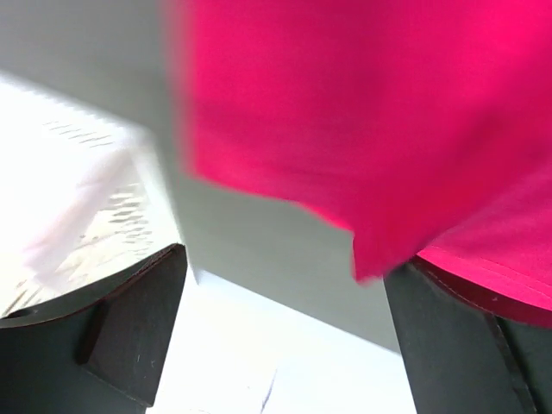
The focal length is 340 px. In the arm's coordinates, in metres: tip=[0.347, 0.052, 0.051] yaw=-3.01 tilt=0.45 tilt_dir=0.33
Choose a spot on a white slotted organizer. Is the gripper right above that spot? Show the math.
White slotted organizer: pixel (84, 210)
Where the gripper would land: (309, 199)
Offset right in the picture ≈ -0.091 m
Offset up in the picture ≈ 0.006 m (measured parallel to the ground, though from here the point appears below the landing spot)
Picture right, in the arm's axes = (cos(yaw), sin(yaw)) = (cos(-3.01), sin(-3.01)) = (-0.991, -0.131)
Picture up, in the arm's axes = (-sin(yaw), cos(yaw)) = (0.131, -0.991)
Move = offset right × picture right + offset up × picture up = -0.091 × (-0.991, -0.131) + 0.006 × (0.131, -0.991) = (0.091, 0.006) m
New position = tip + move = (0.347, 0.052) + (0.091, 0.006) = (0.438, 0.058) m
Distance to move = √(0.091² + 0.006²) = 0.091 m
Lined up (within 0.02 m)? 0.091 ≥ 0.02, so no
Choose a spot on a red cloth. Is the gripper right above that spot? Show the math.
Red cloth: pixel (395, 116)
Where the gripper would land: (309, 199)
Offset right in the picture ≈ 0.026 m
Offset up in the picture ≈ 0.062 m
Picture right, in the arm's axes = (cos(yaw), sin(yaw)) = (cos(-3.01), sin(-3.01)) = (-0.991, -0.131)
Picture up, in the arm's axes = (-sin(yaw), cos(yaw)) = (0.131, -0.991)
Move = offset right × picture right + offset up × picture up = 0.026 × (-0.991, -0.131) + 0.062 × (0.131, -0.991) = (-0.018, -0.065) m
New position = tip + move = (0.347, 0.052) + (-0.018, -0.065) = (0.329, -0.013) m
Distance to move = √((-0.018)² + (-0.065)²) = 0.067 m
Lined up (within 0.02 m)? 0.067 ≥ 0.02, so no
